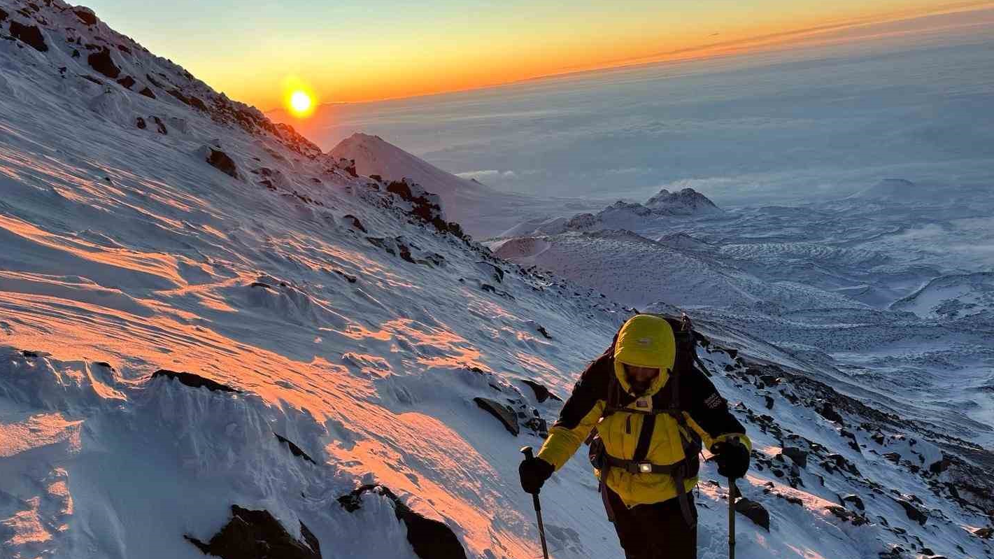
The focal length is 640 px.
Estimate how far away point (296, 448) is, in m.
5.24
